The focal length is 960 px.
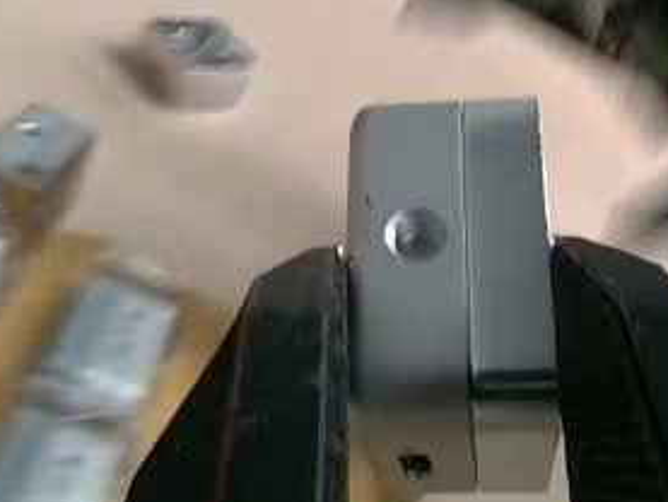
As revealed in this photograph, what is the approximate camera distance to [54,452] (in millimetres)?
195

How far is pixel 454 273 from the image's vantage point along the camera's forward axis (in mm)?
96

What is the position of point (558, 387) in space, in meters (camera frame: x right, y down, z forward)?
(0.021, 0.013, 0.091)

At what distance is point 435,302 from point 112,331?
145 mm

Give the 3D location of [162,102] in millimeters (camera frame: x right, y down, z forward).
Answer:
(-71, -61, 395)

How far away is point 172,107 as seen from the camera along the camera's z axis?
15.53 inches

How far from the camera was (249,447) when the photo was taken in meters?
0.068

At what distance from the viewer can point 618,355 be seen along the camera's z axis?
75 millimetres

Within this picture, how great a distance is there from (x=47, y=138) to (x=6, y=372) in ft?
0.305

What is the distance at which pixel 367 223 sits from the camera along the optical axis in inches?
3.92

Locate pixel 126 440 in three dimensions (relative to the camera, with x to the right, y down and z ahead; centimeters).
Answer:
(-4.4, 4.0, 20.6)

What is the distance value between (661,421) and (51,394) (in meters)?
0.164

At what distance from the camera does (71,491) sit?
19.0 centimetres

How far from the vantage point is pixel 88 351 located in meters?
0.218

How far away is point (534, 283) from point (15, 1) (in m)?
0.371

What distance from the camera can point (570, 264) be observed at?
0.090 metres
